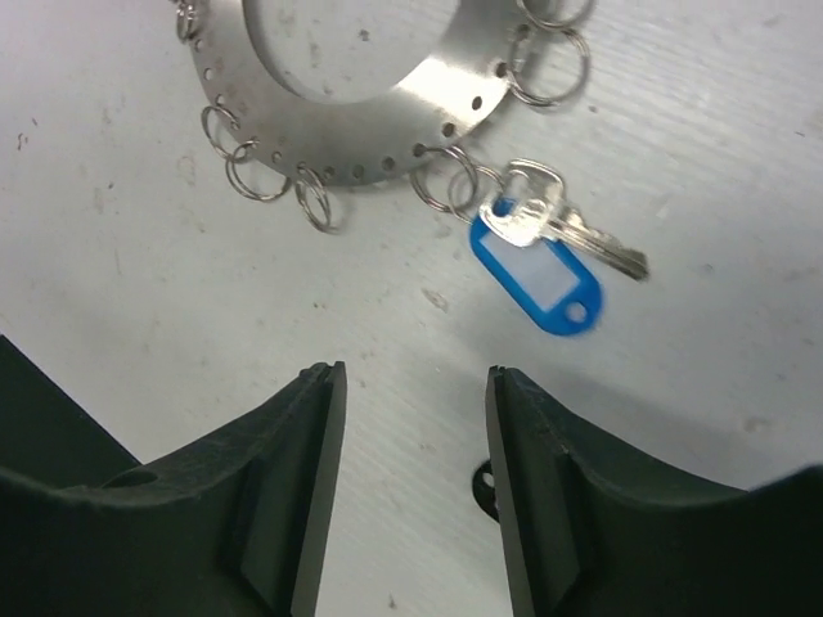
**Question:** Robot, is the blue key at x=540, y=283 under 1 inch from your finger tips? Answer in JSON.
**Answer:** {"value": false}

